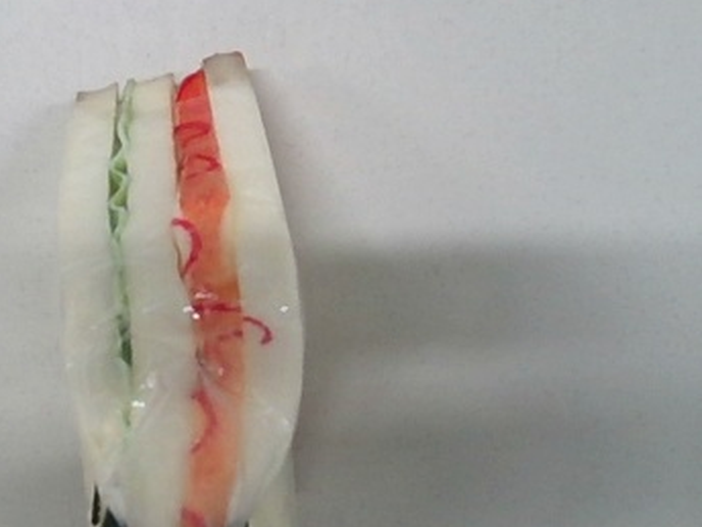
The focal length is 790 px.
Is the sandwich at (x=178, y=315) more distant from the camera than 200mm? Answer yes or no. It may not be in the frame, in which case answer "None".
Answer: no
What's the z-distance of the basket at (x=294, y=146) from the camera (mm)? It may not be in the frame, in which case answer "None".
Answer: None
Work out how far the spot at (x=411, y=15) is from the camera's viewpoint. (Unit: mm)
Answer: 227mm
